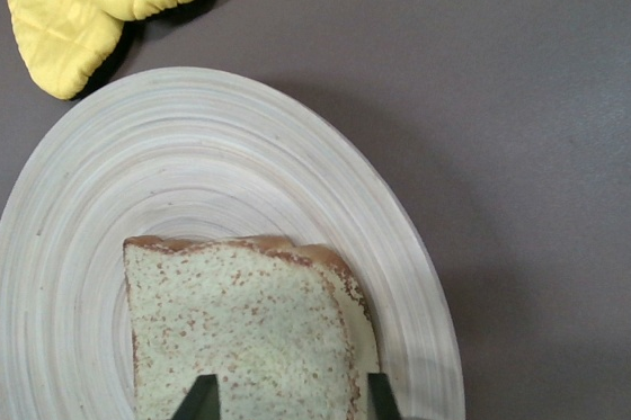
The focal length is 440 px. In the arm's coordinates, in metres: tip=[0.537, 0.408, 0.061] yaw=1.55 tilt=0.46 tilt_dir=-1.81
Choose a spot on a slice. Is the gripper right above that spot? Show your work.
Slice: pixel (261, 312)
Going straight down, the gripper lands at: (319, 374)
Gap right in the picture: about -0.030 m
Gap up in the picture: about 0.023 m
Picture right, in the arm's axes = (cos(yaw), sin(yaw)) = (cos(1.55), sin(1.55)) = (0.021, 1.000)
Picture up, in the arm's axes = (-sin(yaw), cos(yaw)) = (-1.000, 0.021)
Move = gap right * picture right + gap up * picture up = -0.030 * (0.021, 1.000) + 0.023 * (-1.000, 0.021) = (-0.024, -0.030) m
Target = tip + move = (0.537, 0.408) + (-0.024, -0.030) = (0.513, 0.378) m
Distance to move = sqrt((-0.024)^2 + (-0.030)^2) = 0.038 m
Lined up (within 0.02 m)? 0.038 >= 0.02, so no
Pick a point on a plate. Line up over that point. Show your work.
Plate: pixel (190, 152)
Going straight down, the gripper lands at: (319, 374)
Gap right in the picture: about -0.077 m
Gap up in the picture: about 0.102 m
Picture right, in the arm's axes = (cos(yaw), sin(yaw)) = (cos(1.55), sin(1.55)) = (0.021, 1.000)
Picture up, in the arm's axes = (-sin(yaw), cos(yaw)) = (-1.000, 0.021)
Move = gap right * picture right + gap up * picture up = -0.077 * (0.021, 1.000) + 0.102 * (-1.000, 0.021) = (-0.104, -0.075) m
Target = tip + move = (0.537, 0.408) + (-0.104, -0.075) = (0.433, 0.333) m
Distance to move = sqrt((-0.104)^2 + (-0.075)^2) = 0.128 m
Lined up to begin with (within 0.02 m)? 0.128 >= 0.02, so no
